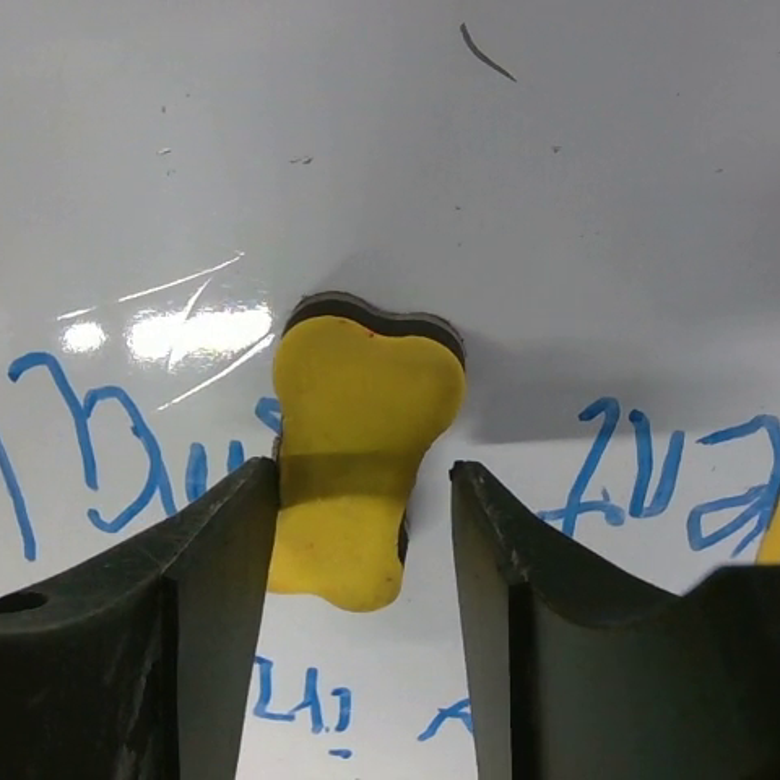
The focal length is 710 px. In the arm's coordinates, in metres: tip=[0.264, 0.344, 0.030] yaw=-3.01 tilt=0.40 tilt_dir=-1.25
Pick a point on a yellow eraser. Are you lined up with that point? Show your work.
Yellow eraser: at (368, 361)
Spot straight below the gripper: (366, 475)
Offset right in the image ≈ 0.002 m
Offset up in the image ≈ 0.027 m
Image right, in the arm's axes = (cos(yaw), sin(yaw)) = (cos(-3.01), sin(-3.01)) = (-0.991, -0.131)
Image up, in the arm's axes = (-sin(yaw), cos(yaw)) = (0.131, -0.991)
Move = offset right × image right + offset up × image up = 0.002 × (-0.991, -0.131) + 0.027 × (0.131, -0.991) = (0.002, -0.027) m
Goal = tip + move = (0.264, 0.344) + (0.002, -0.027) = (0.266, 0.317) m
Distance to move = √(0.002² + (-0.027)²) = 0.027 m
Lined up (within 0.02 m)? 0.027 ≥ 0.02, so no
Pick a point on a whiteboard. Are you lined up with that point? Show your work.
Whiteboard: at (33, 195)
Spot straight below the gripper: (366, 475)
Offset right in the image ≈ -0.067 m
Offset up in the image ≈ 0.055 m
Image right, in the arm's axes = (cos(yaw), sin(yaw)) = (cos(-3.01), sin(-3.01)) = (-0.991, -0.131)
Image up, in the arm's axes = (-sin(yaw), cos(yaw)) = (0.131, -0.991)
Move = offset right × image right + offset up × image up = -0.067 × (-0.991, -0.131) + 0.055 × (0.131, -0.991) = (0.074, -0.046) m
Goal = tip + move = (0.264, 0.344) + (0.074, -0.046) = (0.338, 0.298) m
Distance to move = √(0.074² + (-0.046)²) = 0.087 m
Lined up (within 0.02 m)? 0.087 ≥ 0.02, so no
